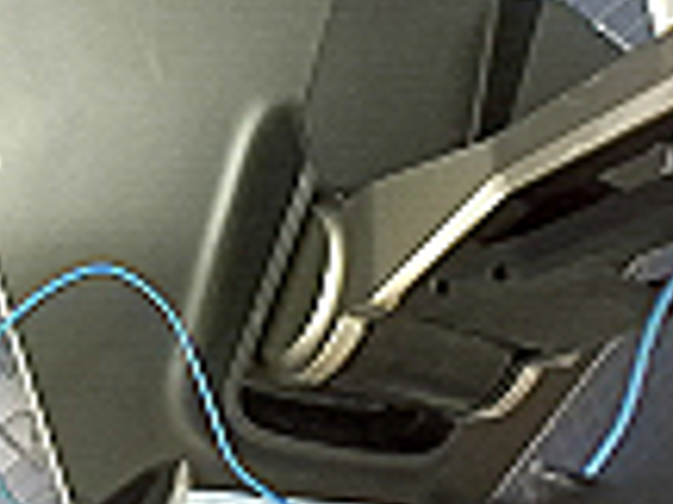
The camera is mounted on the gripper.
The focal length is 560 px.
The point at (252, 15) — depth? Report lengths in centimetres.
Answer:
Approx. 37.5 centimetres.
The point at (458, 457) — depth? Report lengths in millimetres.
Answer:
Approx. 493 millimetres.
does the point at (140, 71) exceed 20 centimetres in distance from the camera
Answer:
Yes.
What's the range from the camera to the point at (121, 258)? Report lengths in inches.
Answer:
Approx. 13.1 inches.
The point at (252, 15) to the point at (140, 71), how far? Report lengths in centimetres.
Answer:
Approx. 9.0 centimetres.
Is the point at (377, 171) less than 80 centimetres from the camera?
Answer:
Yes.
